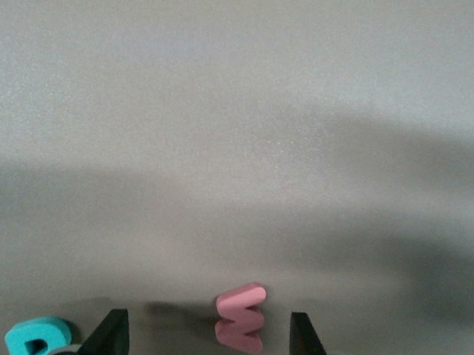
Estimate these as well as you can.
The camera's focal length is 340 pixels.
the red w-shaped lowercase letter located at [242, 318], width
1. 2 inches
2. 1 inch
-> 2
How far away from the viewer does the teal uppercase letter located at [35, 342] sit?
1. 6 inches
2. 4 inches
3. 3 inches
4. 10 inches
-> 1
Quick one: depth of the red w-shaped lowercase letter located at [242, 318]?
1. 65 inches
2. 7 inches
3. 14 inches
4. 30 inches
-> 2
